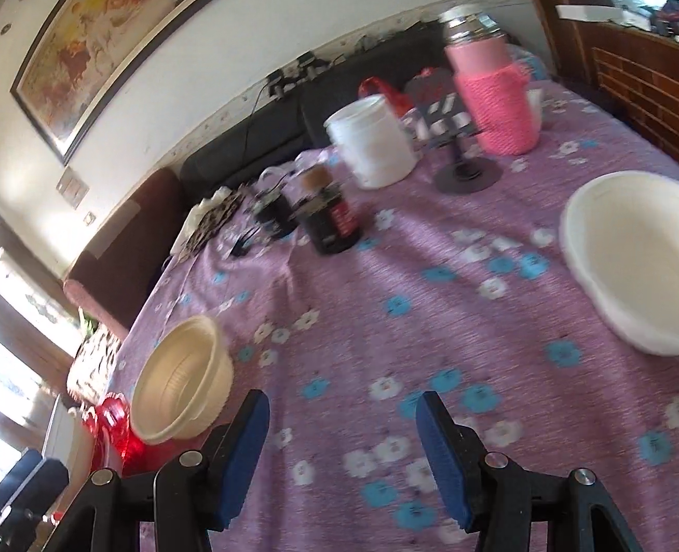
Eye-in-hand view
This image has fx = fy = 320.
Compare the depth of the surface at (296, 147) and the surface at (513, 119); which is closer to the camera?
the surface at (513, 119)
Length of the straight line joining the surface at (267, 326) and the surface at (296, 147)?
around 1.276 m
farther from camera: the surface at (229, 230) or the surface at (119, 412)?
the surface at (229, 230)
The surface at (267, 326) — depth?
around 0.314 m
